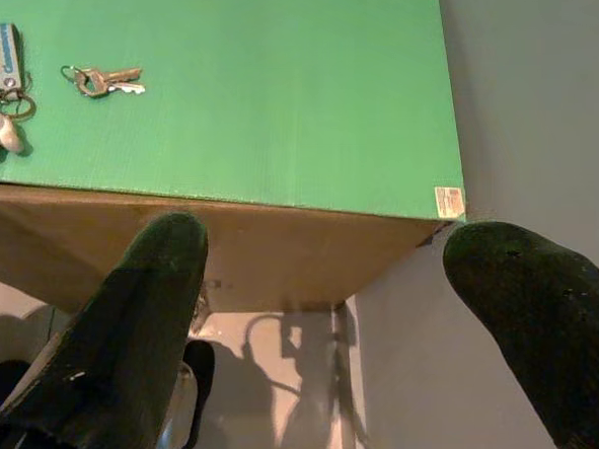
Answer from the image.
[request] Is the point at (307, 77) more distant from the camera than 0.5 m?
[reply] Nope
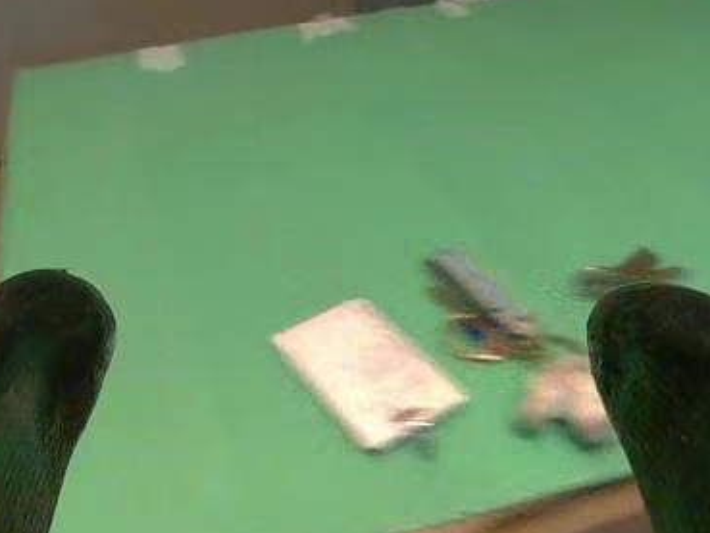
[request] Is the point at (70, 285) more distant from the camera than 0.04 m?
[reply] Yep
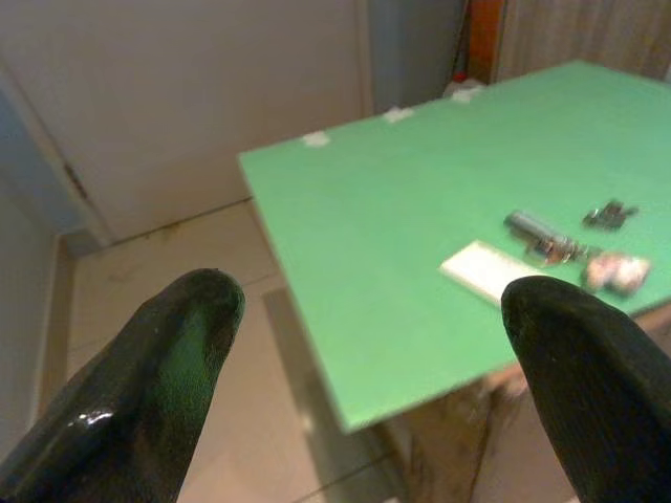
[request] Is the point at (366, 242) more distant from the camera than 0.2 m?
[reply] Yep
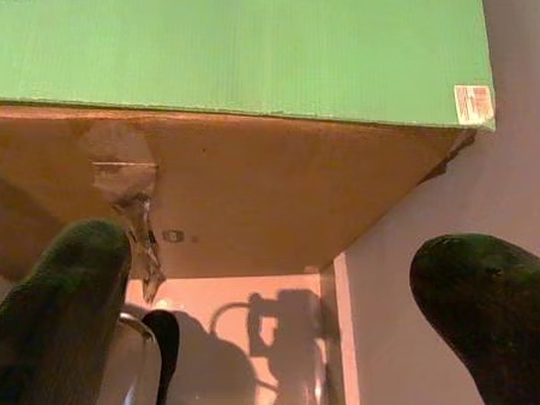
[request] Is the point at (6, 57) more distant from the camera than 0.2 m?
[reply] Yep
